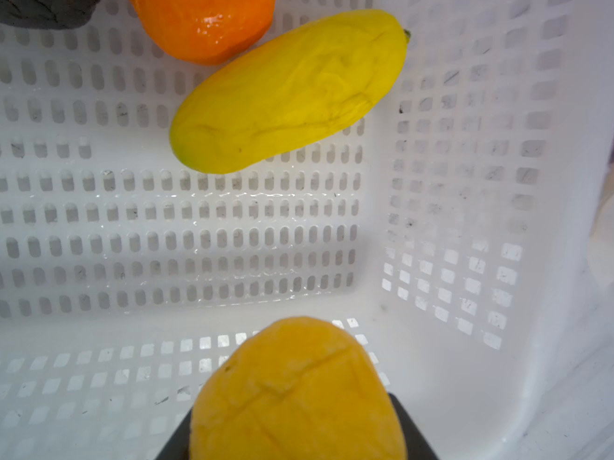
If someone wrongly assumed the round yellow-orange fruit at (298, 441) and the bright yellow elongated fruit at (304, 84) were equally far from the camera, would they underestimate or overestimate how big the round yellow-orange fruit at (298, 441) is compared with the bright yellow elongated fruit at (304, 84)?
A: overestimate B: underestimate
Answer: A
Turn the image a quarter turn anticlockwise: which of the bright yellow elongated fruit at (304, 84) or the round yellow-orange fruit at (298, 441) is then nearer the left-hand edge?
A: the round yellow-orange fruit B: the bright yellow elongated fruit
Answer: B
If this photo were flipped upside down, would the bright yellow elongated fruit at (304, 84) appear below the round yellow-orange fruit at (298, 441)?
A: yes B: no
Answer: A
